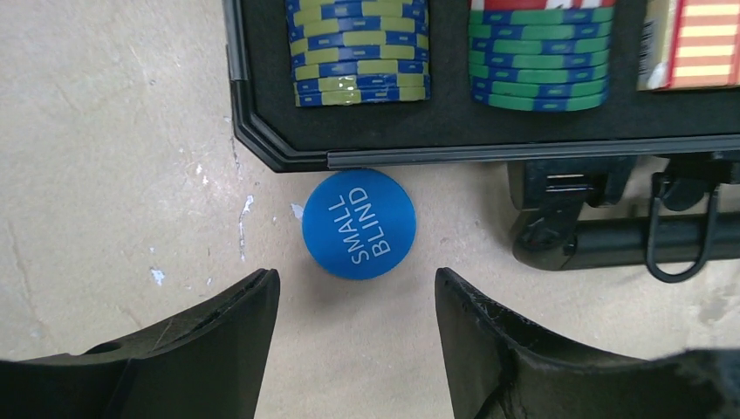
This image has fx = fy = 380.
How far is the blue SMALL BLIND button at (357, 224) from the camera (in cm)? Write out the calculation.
Real size ≈ 5.0 cm
Endpoints: (302, 224), (415, 224)
Size in the image = 415 - 302 = 113 px
Distance = focal length × real size / size in the image = 380 × 5.0 / 113 = 16.8 cm
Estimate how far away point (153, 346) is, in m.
0.072
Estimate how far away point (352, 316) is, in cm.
18.1
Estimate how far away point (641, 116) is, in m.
0.114
